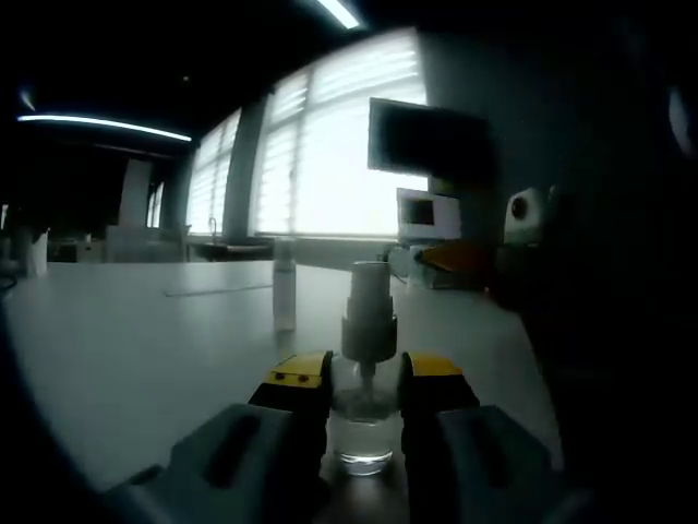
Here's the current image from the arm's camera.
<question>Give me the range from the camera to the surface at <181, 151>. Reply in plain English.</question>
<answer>From the look of it, the surface at <181, 151> is 3.41 metres from the camera.</answer>
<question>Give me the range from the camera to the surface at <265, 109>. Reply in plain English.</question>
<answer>From the look of it, the surface at <265, 109> is 2.15 metres from the camera.</answer>
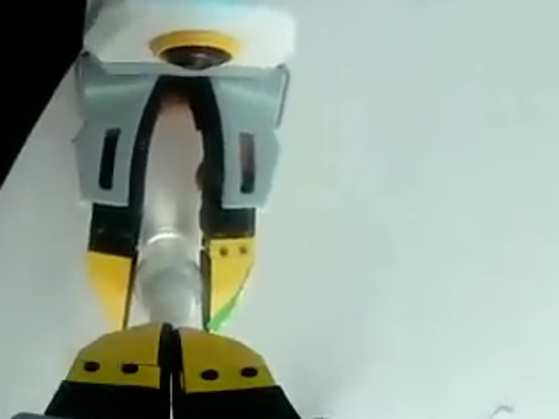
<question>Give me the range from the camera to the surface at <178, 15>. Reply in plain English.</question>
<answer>From the look of it, the surface at <178, 15> is 0.09 metres from the camera.</answer>
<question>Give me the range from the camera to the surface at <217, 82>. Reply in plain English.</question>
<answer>From the look of it, the surface at <217, 82> is 0.16 metres from the camera.</answer>
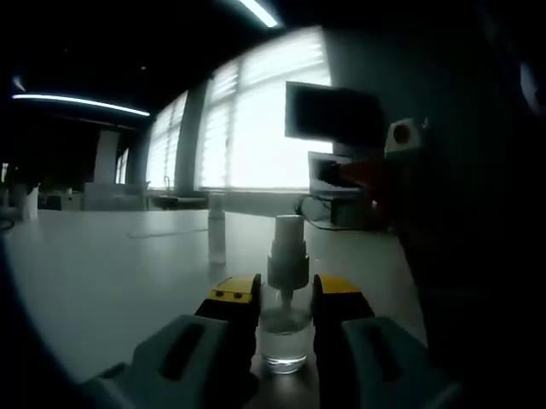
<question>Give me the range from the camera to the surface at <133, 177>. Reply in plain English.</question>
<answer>From the look of it, the surface at <133, 177> is 3.83 metres from the camera.</answer>
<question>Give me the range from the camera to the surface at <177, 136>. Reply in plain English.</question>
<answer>From the look of it, the surface at <177, 136> is 2.58 metres from the camera.</answer>
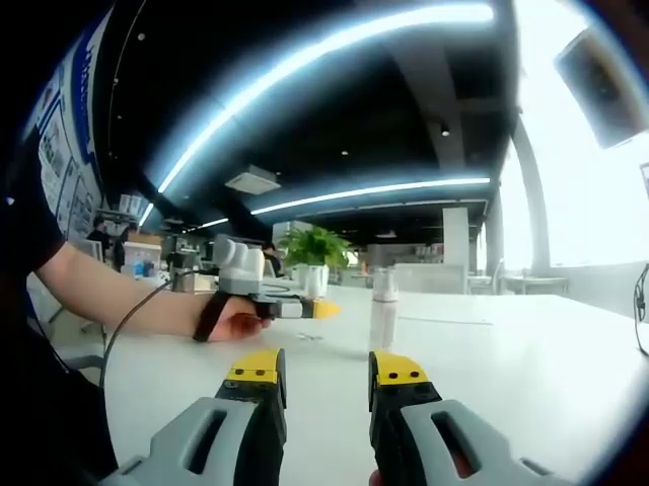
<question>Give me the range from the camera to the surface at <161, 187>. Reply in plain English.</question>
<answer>From the look of it, the surface at <161, 187> is 3.59 metres from the camera.</answer>
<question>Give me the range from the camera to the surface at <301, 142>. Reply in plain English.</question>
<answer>From the look of it, the surface at <301, 142> is 2.89 metres from the camera.</answer>
